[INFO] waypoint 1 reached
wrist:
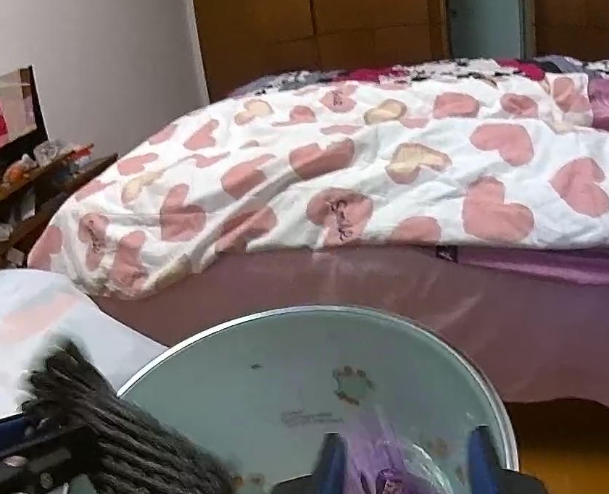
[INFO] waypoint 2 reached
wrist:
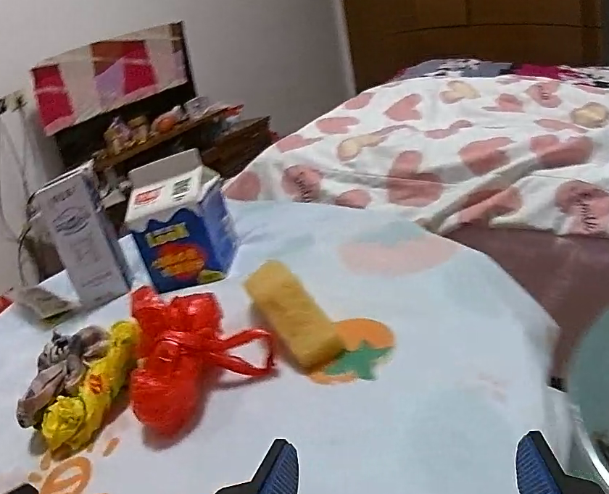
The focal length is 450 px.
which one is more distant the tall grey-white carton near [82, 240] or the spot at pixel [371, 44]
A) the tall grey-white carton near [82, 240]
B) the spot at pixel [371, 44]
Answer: B)
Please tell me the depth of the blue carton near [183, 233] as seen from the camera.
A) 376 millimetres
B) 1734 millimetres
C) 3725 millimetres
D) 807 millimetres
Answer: A)
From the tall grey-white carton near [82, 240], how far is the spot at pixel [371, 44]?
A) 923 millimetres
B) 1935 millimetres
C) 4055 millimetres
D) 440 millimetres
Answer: C)
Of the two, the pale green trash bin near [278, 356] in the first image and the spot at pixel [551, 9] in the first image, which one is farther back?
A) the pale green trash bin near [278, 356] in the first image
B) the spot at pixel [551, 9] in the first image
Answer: B)
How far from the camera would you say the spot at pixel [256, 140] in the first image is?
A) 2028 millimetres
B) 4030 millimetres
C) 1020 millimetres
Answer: C)
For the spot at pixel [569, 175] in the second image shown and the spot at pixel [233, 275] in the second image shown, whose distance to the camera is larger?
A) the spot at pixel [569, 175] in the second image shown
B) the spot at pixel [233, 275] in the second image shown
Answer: A)
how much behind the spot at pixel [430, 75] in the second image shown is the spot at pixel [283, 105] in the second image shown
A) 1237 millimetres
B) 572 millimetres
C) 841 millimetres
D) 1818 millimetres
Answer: D)
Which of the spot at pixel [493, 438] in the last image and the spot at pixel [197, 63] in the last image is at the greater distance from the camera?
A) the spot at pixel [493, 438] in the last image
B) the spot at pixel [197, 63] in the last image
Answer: B)
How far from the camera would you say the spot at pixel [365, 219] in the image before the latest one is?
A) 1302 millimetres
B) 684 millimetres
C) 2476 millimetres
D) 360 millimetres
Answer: B)
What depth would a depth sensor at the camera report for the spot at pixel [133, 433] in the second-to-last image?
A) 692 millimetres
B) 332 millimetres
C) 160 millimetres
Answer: C)
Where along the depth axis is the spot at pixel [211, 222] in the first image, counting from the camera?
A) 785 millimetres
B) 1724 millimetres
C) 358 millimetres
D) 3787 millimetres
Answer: A)
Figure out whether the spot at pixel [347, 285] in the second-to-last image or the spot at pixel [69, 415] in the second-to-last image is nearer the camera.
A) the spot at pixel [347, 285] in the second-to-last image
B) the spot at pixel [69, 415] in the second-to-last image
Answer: B)
